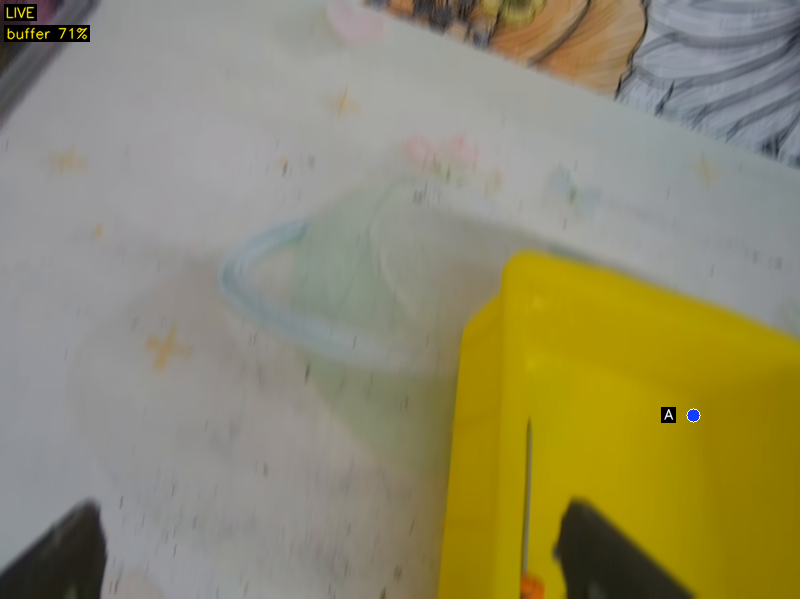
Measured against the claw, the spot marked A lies right.
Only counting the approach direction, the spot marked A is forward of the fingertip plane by 6.2 inches.
